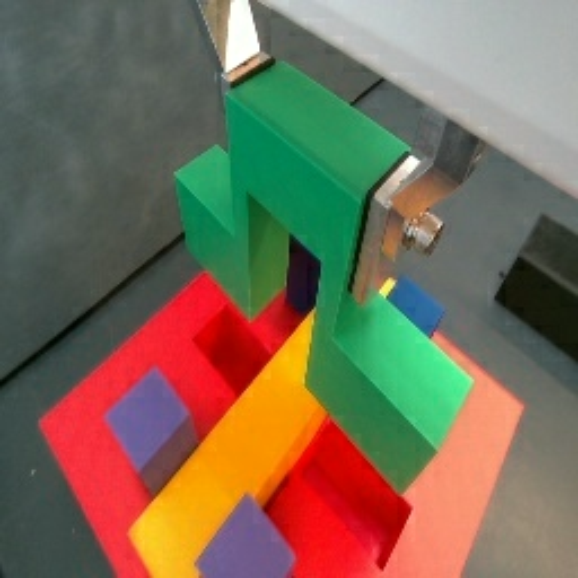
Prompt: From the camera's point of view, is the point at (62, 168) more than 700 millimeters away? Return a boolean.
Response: False

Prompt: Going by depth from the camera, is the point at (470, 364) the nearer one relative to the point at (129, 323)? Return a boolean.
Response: True

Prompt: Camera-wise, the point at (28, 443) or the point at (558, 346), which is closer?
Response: The point at (28, 443) is closer to the camera.

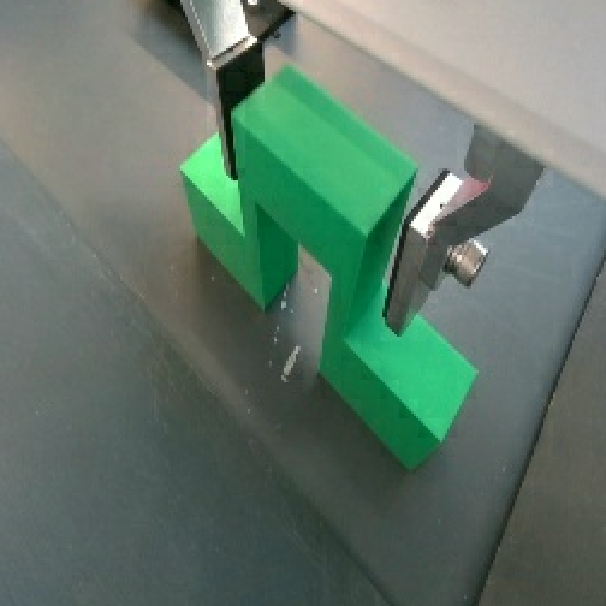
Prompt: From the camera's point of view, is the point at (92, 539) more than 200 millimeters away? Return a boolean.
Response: False

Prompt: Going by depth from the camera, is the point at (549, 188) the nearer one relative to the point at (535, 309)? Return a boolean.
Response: False

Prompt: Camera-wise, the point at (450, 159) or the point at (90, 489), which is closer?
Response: The point at (90, 489) is closer to the camera.

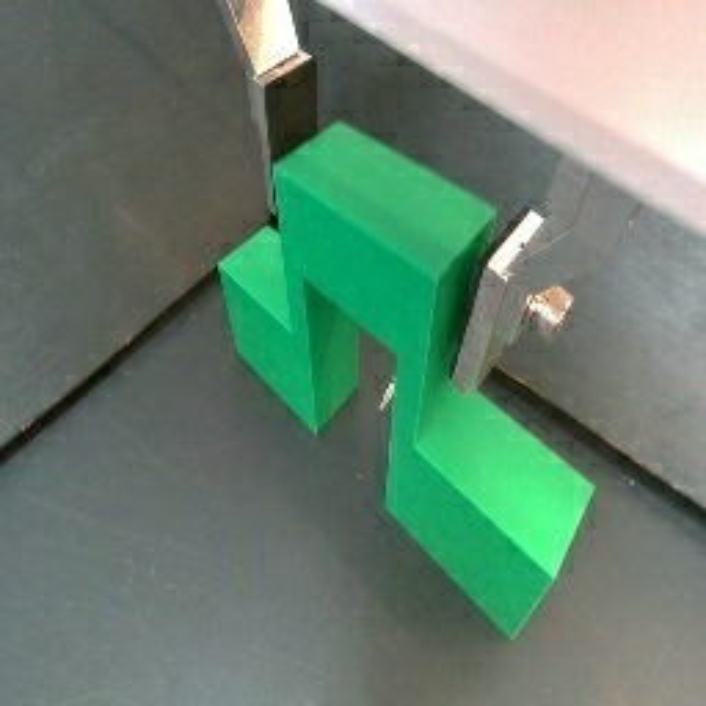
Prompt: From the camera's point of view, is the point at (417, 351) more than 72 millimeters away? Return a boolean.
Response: True

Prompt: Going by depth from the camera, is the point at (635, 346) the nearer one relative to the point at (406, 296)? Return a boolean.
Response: False

